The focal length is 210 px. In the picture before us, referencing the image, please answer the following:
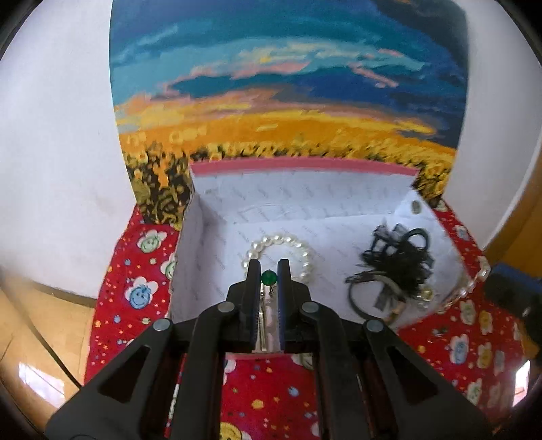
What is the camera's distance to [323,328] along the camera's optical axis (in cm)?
6.5

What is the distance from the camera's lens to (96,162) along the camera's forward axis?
0.774 feet

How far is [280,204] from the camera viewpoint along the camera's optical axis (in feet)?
0.811

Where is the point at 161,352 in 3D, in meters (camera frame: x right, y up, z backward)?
(-0.035, -0.046, -0.052)

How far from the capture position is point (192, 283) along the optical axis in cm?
18.4

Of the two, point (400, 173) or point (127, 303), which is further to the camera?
point (400, 173)

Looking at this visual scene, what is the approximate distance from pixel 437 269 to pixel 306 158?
208 mm

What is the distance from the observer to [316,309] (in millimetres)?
75

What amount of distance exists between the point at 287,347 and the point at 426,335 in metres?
0.188

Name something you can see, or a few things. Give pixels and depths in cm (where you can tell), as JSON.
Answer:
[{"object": "pearl bracelet", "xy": [297, 247]}, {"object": "sunflower-field painting", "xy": [288, 84], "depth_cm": 17.4}, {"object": "green-bead earring", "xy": [269, 279]}]

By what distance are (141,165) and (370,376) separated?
0.265 metres

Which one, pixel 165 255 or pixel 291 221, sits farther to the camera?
pixel 291 221

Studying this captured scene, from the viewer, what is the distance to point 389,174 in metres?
0.216

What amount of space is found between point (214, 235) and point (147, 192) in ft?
0.334

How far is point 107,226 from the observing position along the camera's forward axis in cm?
31.6

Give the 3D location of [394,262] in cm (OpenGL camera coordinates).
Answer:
(13.2, -4.8, -18.5)

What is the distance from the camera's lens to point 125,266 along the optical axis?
0.200 metres

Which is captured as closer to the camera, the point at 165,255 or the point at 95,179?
the point at 165,255
